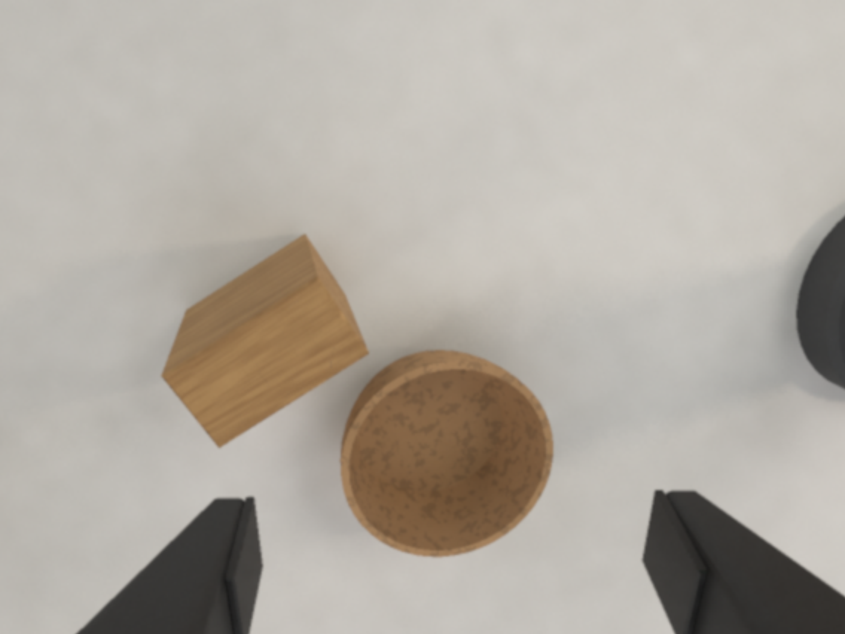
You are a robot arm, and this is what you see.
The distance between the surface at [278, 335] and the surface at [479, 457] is 0.128 meters.
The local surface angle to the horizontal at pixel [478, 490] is 73°.
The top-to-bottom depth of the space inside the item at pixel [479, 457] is 0.031 meters.
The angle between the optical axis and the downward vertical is 20°.
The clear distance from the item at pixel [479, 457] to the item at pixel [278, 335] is 0.025 meters.
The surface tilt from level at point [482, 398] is 0°.
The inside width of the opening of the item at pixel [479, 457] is 0.072 meters.
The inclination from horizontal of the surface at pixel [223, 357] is 0°.
